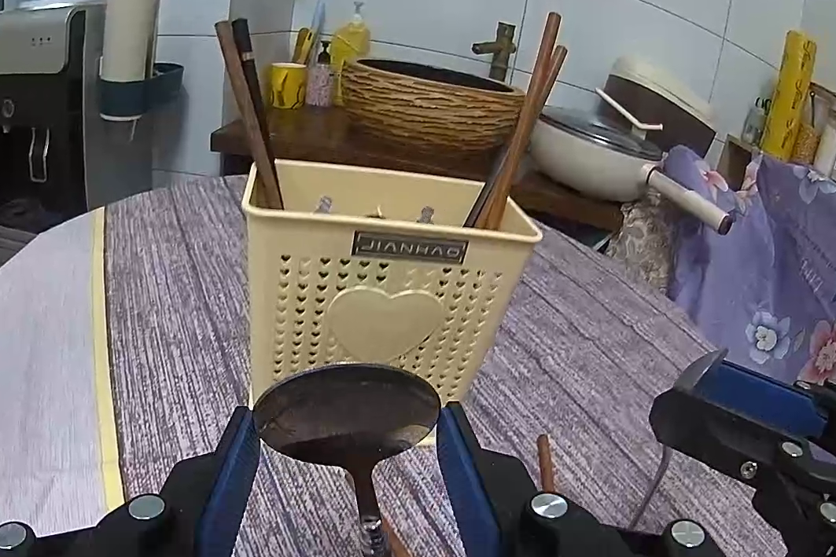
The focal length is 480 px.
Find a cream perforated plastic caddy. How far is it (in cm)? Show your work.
Position in the image: (386, 283)
Endpoints: (247, 278), (517, 281)
Span in the image = sqrt((517 - 247)^2 + (281 - 278)^2) = 270 px
Actual span: about 13.0 cm
Depth = focal length * actual span / span in the image = 480 * 13.0 / 270 = 23.1 cm
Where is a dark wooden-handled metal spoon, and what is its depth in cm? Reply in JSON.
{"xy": [347, 413], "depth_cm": 11.1}
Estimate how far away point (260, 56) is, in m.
0.983
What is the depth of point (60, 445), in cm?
24.5
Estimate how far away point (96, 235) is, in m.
0.452
